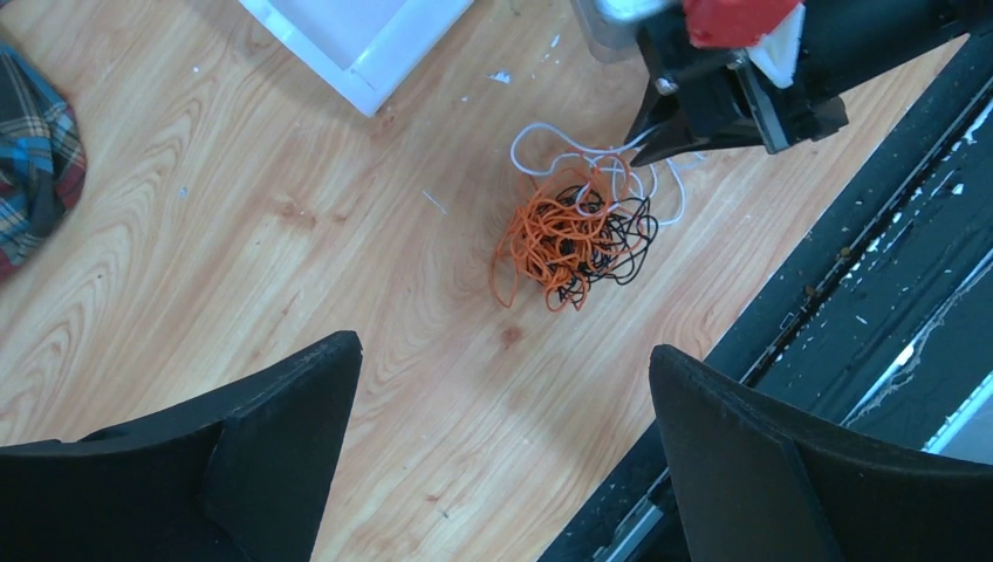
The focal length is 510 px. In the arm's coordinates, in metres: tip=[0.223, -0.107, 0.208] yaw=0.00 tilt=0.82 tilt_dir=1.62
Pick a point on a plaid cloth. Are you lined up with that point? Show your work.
Plaid cloth: at (42, 158)
Where the gripper would land if lowered vertically: (521, 299)
Offset right in the image ≈ -0.314 m
Offset up in the image ≈ 0.089 m
Image right, in the arm's axes = (cos(yaw), sin(yaw)) = (cos(0.00), sin(0.00)) = (1.000, 0.000)
Image up, in the arm's axes = (-sin(yaw), cos(yaw)) = (0.000, 1.000)
Move = offset right · image right + offset up · image up = -0.314 · (1.000, 0.000) + 0.089 · (0.000, 1.000) = (-0.314, 0.089) m
Target = tip + move = (0.223, -0.107) + (-0.314, 0.089) = (-0.091, -0.018) m
Length of the move = √((-0.314)² + 0.089²) = 0.326 m
Lined up (within 0.02 m)? 0.326 ≥ 0.02, so no
